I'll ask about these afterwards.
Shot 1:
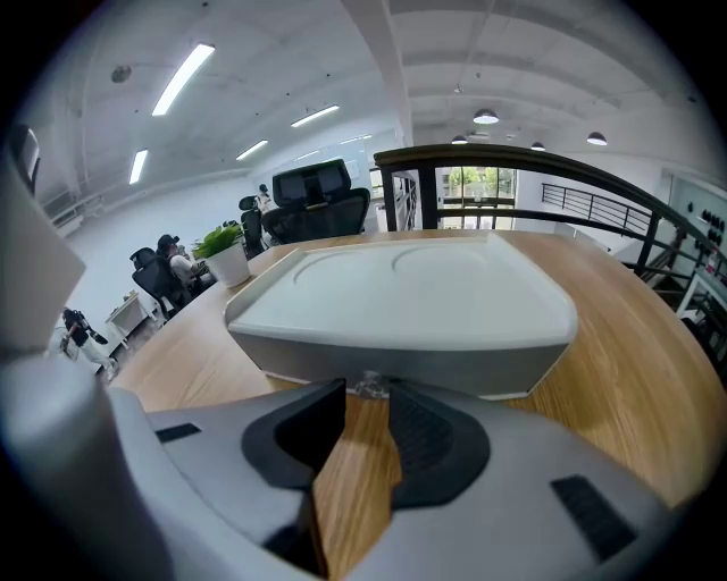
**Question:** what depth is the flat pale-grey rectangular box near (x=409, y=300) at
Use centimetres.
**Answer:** 11.1 centimetres

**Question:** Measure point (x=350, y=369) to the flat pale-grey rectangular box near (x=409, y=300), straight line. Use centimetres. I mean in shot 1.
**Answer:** 6.2 centimetres

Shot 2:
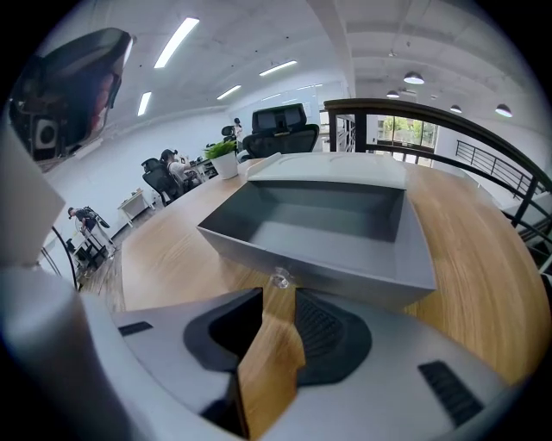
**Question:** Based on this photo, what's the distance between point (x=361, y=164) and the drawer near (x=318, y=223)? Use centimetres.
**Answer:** 13.2 centimetres

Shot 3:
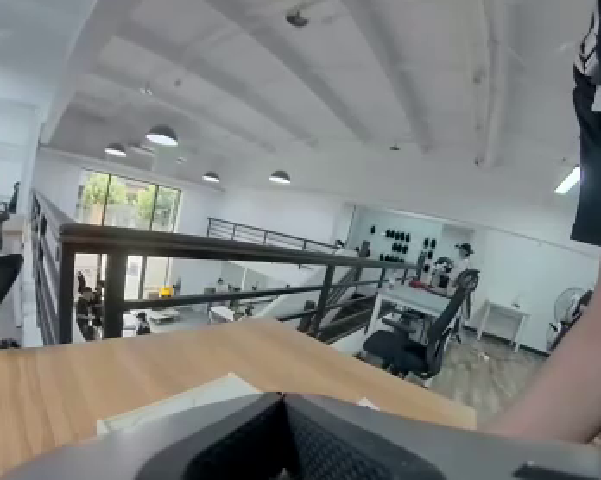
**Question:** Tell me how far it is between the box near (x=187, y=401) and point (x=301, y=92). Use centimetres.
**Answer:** 516.0 centimetres

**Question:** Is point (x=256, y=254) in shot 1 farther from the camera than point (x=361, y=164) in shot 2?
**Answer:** Yep

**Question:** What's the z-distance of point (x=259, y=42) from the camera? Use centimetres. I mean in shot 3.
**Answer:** 320.2 centimetres

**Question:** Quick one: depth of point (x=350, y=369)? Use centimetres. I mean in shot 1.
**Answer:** 11.2 centimetres

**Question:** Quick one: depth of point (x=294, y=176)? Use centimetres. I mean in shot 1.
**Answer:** 55.5 centimetres

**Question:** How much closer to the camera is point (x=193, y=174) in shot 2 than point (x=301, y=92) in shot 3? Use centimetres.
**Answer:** 255.6 centimetres

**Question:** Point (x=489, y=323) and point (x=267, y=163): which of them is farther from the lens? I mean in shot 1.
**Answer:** Point (x=267, y=163)

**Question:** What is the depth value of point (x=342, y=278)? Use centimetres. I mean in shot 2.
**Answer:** 9.1 centimetres

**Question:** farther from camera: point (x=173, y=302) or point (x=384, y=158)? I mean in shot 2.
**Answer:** Point (x=384, y=158)

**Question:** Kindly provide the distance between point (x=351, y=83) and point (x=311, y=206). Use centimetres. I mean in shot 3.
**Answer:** 293.3 centimetres

